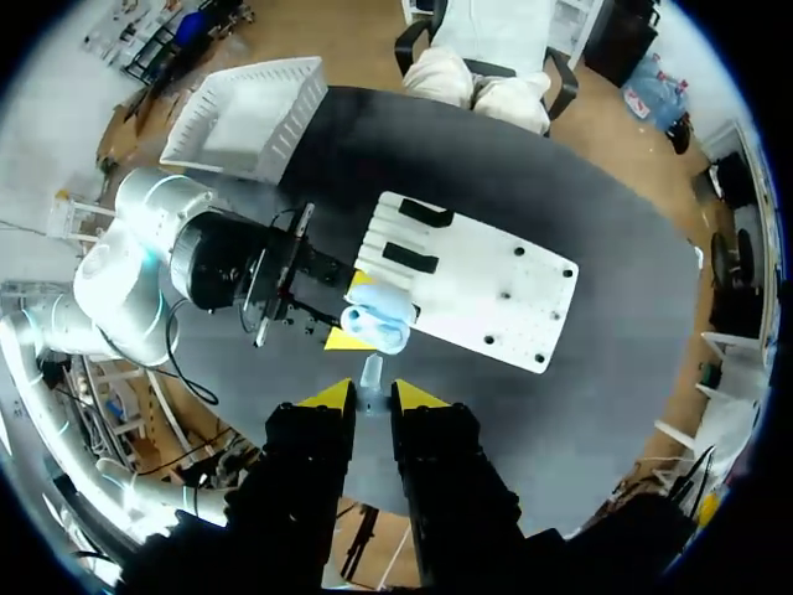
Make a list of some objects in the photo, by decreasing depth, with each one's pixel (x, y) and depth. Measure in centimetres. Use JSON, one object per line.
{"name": "white plastic basket", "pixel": [249, 122], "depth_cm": 40.4}
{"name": "white plastic board", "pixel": [493, 293], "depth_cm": 31.4}

